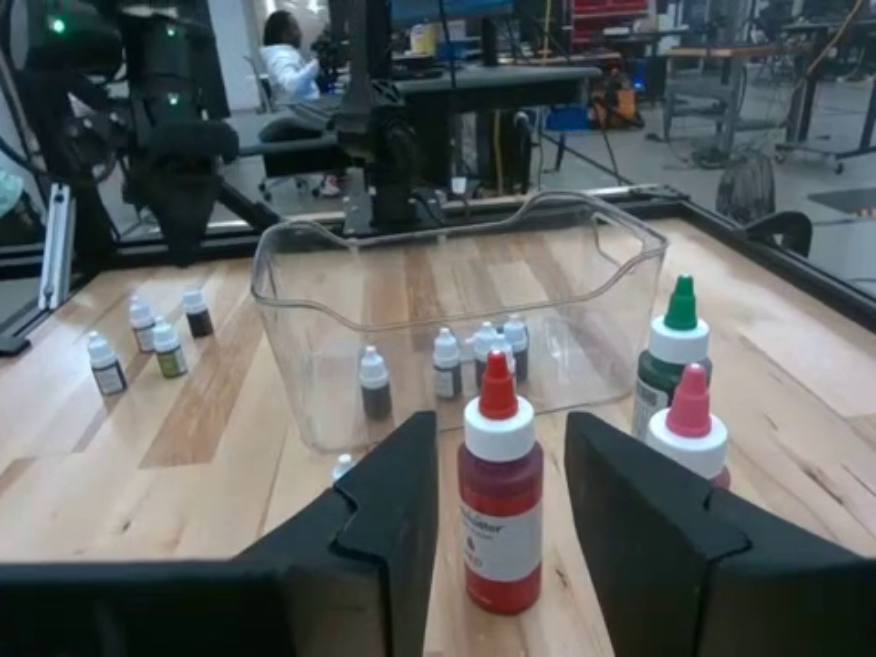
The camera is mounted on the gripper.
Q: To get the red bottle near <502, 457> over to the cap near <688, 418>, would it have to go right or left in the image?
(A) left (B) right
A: B
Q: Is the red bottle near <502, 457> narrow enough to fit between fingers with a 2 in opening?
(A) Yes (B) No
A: A
